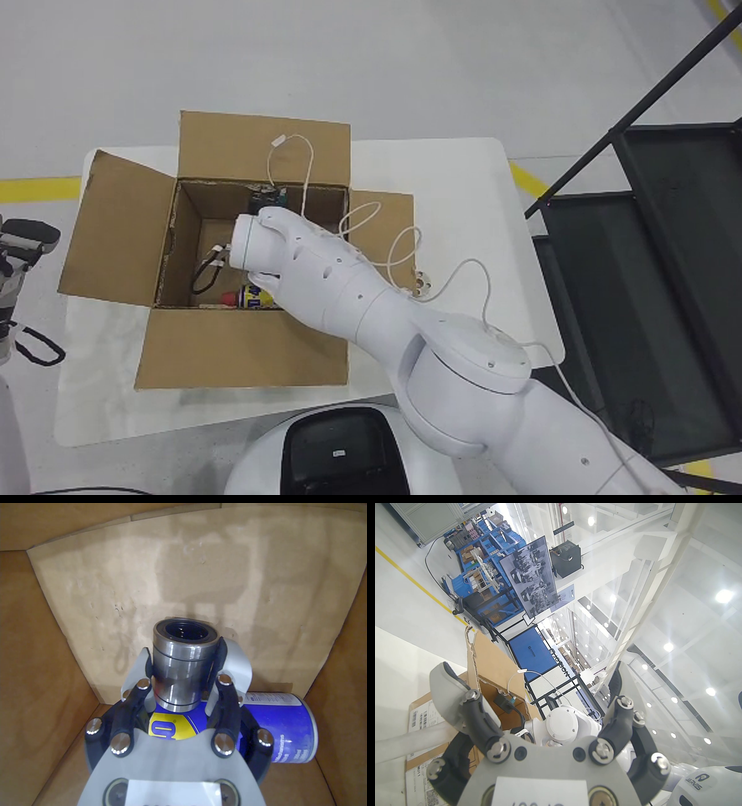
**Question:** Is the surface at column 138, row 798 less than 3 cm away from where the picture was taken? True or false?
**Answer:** false

